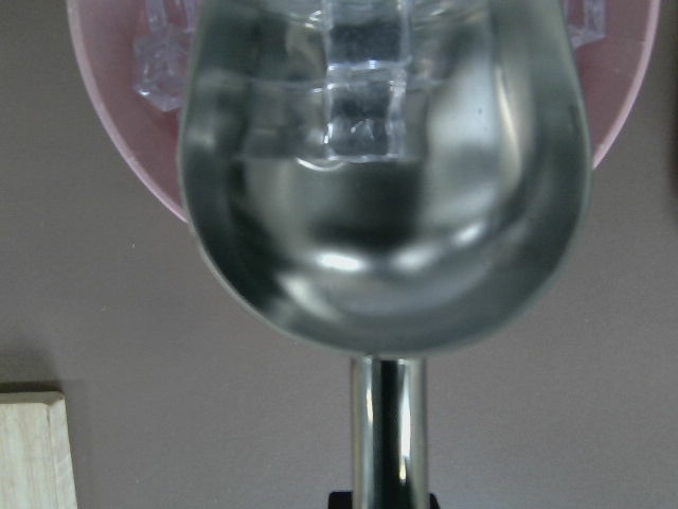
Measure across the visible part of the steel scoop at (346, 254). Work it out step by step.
Actual size: about 9.9 cm
Endpoints: (206, 254), (563, 254)
Apparent size = 563 - 206 = 357 px
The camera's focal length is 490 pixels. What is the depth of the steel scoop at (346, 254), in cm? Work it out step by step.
Depth = focal length * actual size / apparent size = 490 * 9.9 / 357 = 13.6 cm
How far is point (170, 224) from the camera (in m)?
0.265
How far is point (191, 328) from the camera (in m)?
0.272
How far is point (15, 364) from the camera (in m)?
0.272
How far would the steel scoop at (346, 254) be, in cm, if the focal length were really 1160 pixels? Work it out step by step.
Depth = focal length * actual size / apparent size = 1160 * 9.9 / 357 = 32.2 cm
